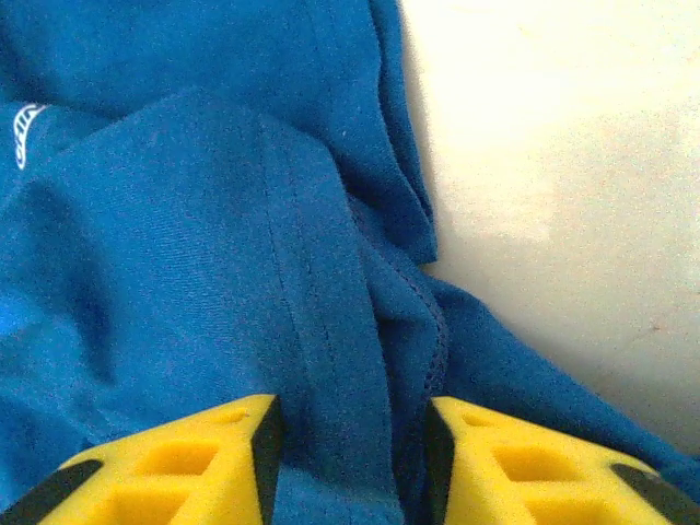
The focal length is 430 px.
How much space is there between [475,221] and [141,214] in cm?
8.3

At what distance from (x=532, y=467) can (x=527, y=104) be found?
76mm

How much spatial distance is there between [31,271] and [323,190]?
0.281 ft

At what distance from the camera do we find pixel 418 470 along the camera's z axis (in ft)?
0.32

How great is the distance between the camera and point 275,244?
3.70 inches

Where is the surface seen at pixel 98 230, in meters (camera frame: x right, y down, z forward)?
(-0.066, -0.009, 0.113)

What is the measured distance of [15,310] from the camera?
0.12 m

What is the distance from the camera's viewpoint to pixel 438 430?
8.3 centimetres

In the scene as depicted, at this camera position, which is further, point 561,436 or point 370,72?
point 370,72

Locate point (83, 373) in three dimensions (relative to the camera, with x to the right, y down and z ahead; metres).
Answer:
(-0.082, 0.034, 0.132)

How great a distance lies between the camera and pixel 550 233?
0.10 metres

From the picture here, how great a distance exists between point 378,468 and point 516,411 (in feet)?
0.11

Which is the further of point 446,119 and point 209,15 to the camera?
point 209,15

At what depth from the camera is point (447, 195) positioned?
11.1cm

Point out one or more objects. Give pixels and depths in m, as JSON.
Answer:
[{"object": "t-shirt", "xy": [163, 240], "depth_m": 0.102}]

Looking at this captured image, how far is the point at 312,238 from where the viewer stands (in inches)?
3.71

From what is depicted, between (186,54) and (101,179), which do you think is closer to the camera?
(101,179)

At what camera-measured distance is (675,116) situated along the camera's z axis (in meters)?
0.09
